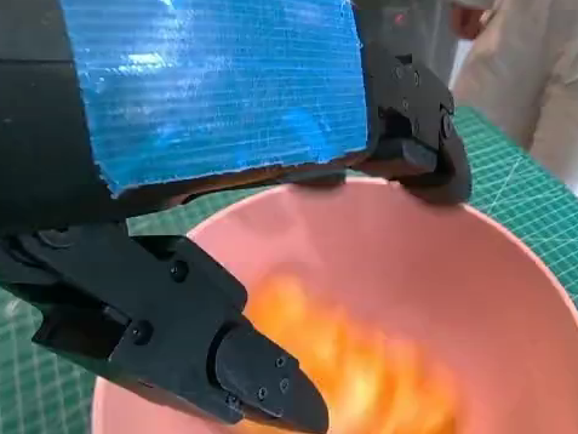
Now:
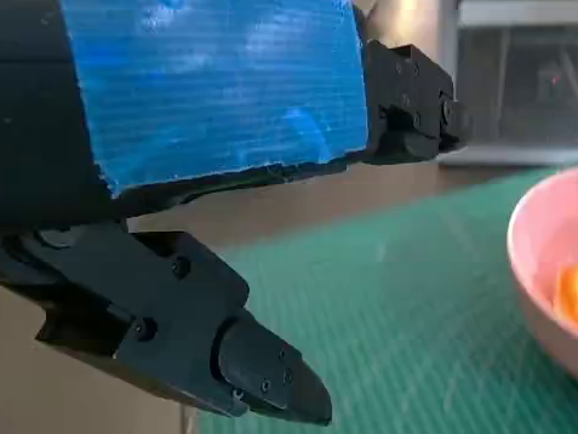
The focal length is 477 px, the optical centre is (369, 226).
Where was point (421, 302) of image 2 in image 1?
[66, 405]
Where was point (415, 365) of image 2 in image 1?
out of view
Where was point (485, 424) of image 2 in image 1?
out of view
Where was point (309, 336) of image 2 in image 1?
out of view
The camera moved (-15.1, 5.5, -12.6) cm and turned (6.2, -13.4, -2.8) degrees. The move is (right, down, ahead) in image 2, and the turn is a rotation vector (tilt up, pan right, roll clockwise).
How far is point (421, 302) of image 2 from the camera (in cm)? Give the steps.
In image 1: (66, 405)
Lens distortion: small
Corrected for the turn = (66, 405) rotated by (-6.2, 13.4, 2.8) degrees = (187, 431)
Shift in x = 187 - 421 = -234 px
Pixels from centre = 187 - 369 = -182 px
Depth = (focal length · move right - pixels from centre · move ahead) / shift = (477 · (-15.1) - (-182) · (-12.6)) / (-234) = (-7202.7 - 2293.2) / (-234) = -9495.9 / (-234) = 40.6 cm
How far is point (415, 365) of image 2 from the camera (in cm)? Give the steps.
In image 1: out of view, so can't triangulate
Depth ≈ 35.6 cm
